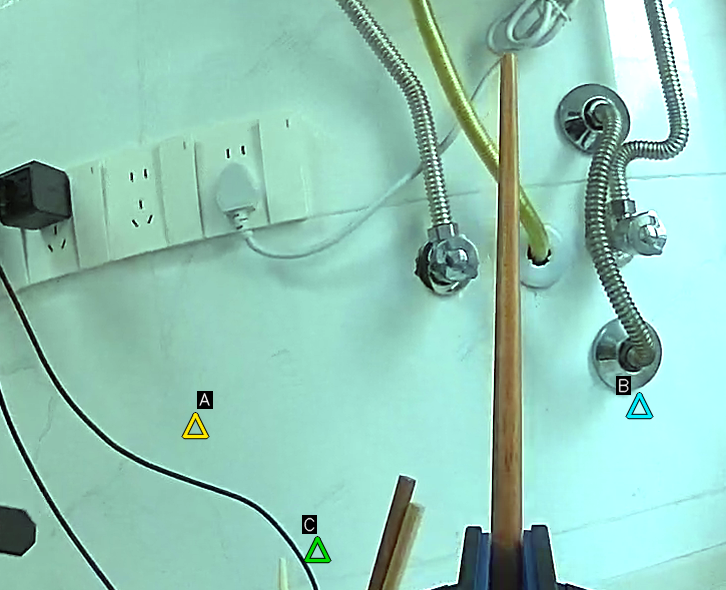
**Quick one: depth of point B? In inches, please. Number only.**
19.1

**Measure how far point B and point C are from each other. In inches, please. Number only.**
12.0

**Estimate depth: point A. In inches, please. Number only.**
19.3

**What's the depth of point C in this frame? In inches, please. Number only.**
19.2

